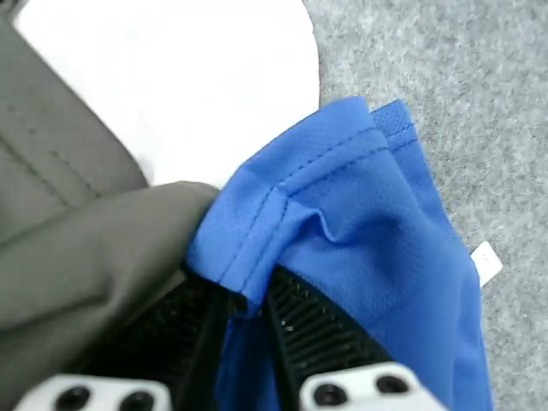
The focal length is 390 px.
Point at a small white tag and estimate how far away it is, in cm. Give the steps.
Position in the image: (485, 260)
Endpoints: (475, 249), (493, 277)
Apparent size = √((493 − 475)² + (277 − 249)²) = 33 px
Physical size ≈ 1.6 cm
Depth = focal length × physical size / apparent size = 390 × 1.6 / 33 = 18.9 cm
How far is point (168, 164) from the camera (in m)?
0.141
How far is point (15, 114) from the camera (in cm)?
12.0
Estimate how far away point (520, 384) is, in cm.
18.5
